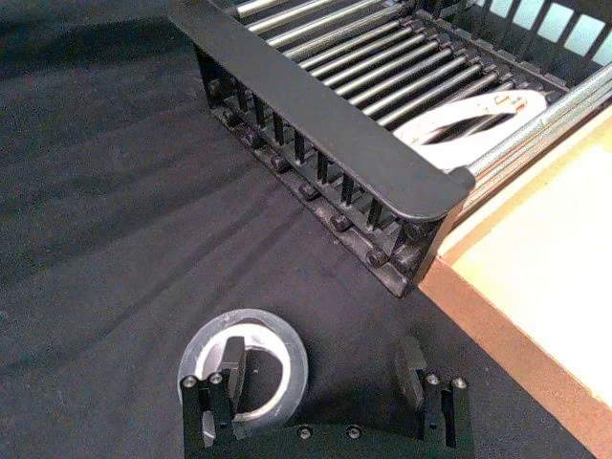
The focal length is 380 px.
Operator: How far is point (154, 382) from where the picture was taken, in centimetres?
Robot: Roughly 19.3 centimeters.
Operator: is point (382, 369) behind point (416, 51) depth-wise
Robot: no
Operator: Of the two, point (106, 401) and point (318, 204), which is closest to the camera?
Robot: Point (106, 401) is nearer the lens.
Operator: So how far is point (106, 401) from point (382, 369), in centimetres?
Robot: Best guess: 14.1 centimeters.
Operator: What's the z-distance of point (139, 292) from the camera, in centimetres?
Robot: 22.1 centimeters, roughly.
